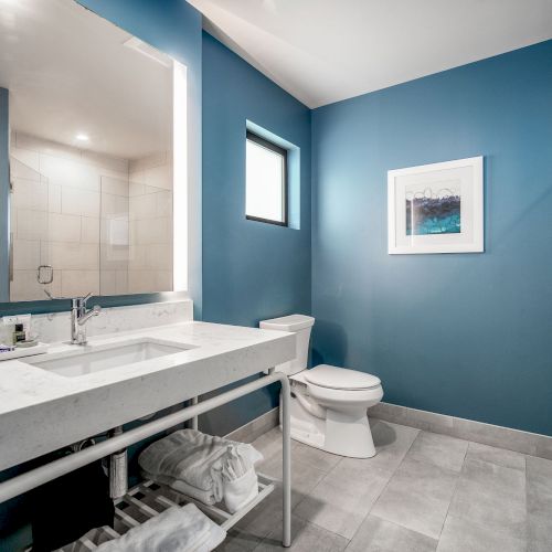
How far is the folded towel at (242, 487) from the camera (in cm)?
132.7
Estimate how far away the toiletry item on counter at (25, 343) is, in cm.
114.6
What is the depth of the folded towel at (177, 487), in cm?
133.9
